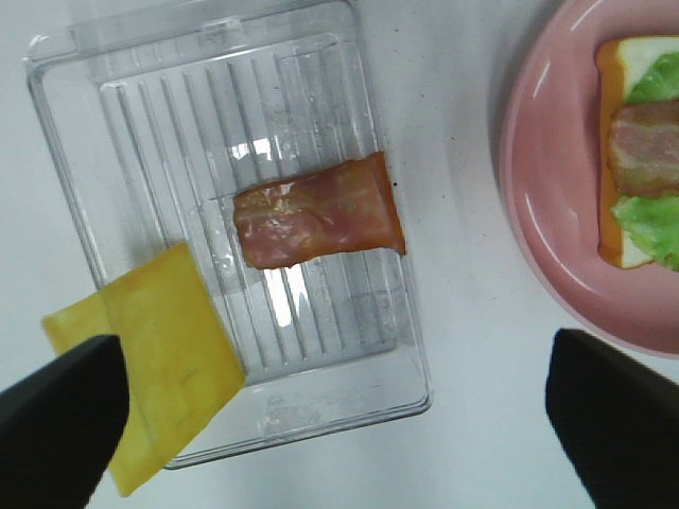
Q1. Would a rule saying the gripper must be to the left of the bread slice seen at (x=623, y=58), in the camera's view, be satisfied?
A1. Yes

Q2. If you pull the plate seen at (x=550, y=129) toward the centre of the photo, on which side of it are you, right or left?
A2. Left

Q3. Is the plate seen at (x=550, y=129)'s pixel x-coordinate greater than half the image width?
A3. Yes

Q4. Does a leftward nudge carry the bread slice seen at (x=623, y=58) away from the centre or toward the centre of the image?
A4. Toward the centre

